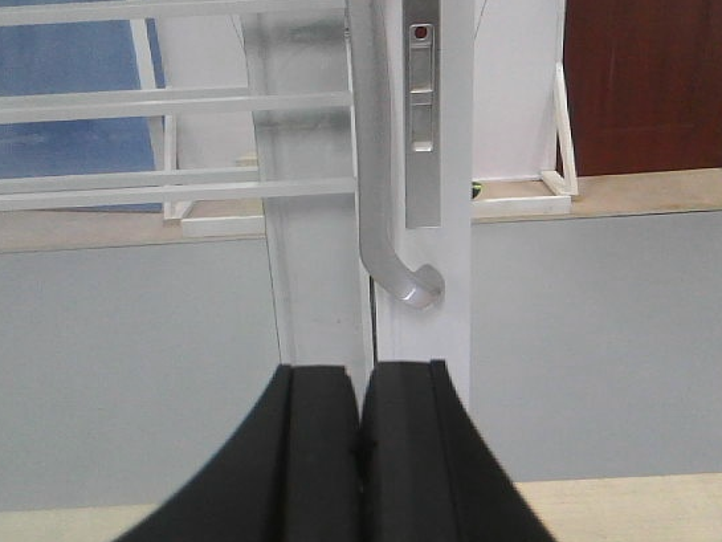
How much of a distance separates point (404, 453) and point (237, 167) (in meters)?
0.446

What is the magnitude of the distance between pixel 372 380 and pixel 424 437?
1.7 centimetres

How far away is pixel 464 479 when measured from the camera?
0.084 m

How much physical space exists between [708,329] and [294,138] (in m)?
1.757

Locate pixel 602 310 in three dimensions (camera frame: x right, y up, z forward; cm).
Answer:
(73.9, -12.1, 202.7)

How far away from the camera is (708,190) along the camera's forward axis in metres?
2.890

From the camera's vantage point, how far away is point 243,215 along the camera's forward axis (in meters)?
0.537

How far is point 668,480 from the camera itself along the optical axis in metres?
1.264

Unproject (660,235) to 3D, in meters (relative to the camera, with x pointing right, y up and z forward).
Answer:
(1.144, 0.138, 2.521)

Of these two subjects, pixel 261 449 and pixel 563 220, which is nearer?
pixel 261 449

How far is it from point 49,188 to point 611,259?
2.170 metres

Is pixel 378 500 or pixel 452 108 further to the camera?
pixel 452 108

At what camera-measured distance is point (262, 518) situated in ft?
0.243

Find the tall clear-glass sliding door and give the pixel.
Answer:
[309,151]

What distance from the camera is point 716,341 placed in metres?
1.823

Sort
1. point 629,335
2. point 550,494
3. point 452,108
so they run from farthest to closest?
point 629,335 > point 550,494 > point 452,108

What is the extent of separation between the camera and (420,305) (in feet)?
1.770

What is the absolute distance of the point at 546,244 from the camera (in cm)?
253.2
